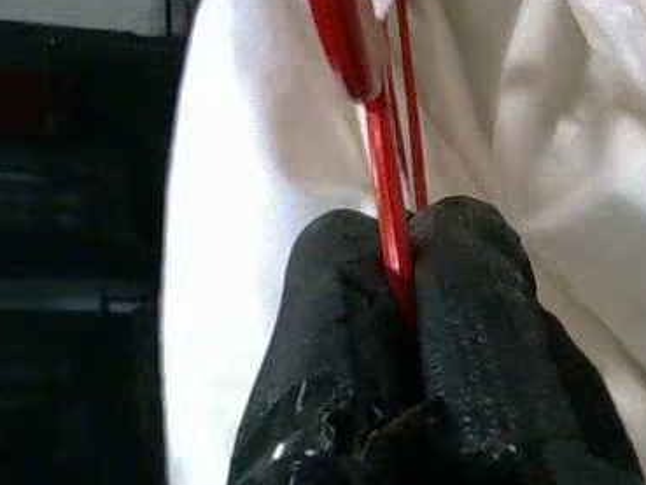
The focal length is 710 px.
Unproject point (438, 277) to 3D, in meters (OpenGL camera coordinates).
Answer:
(0.012, -0.004, -0.072)

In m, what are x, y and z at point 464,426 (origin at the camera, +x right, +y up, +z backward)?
(0.012, -0.015, -0.059)

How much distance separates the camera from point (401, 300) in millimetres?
74

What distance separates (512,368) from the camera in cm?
6.1

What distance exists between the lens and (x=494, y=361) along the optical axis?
6.1 cm

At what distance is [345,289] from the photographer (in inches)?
2.84

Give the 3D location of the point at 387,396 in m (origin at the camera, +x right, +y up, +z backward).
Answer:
(0.006, -0.014, -0.063)

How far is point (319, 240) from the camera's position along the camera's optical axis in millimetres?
81

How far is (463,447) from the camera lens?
5.8 centimetres

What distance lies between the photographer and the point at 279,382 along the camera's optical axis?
0.211 ft

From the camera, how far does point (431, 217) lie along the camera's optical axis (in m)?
0.084

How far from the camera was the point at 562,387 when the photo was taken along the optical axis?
2.36 inches
